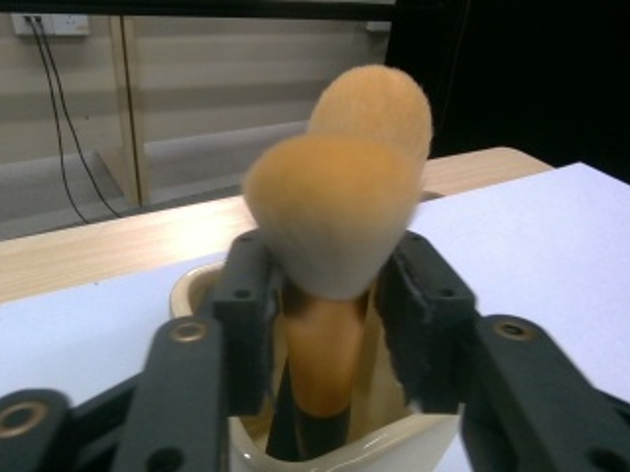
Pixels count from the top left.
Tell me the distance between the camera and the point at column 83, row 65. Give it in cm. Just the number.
113.1
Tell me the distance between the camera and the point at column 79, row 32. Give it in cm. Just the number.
108.0
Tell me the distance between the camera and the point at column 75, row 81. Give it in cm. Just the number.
113.7
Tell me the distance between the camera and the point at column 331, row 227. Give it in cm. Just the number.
8.1
